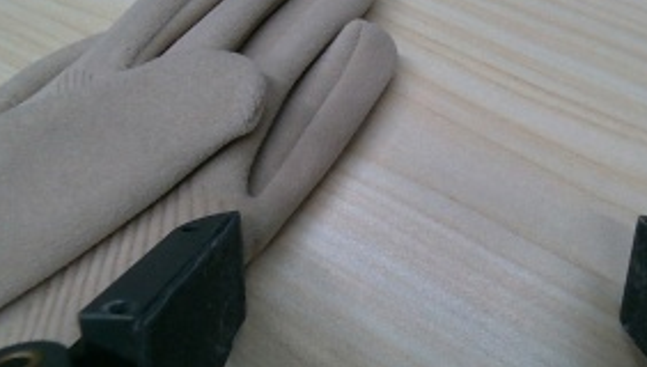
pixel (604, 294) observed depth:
0.100 meters.
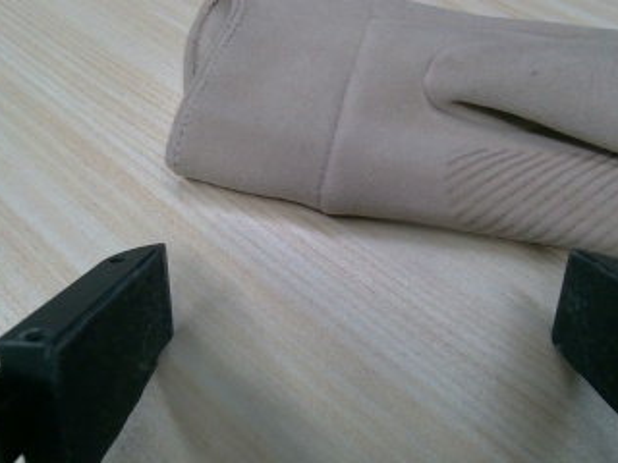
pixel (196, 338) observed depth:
0.098 meters.
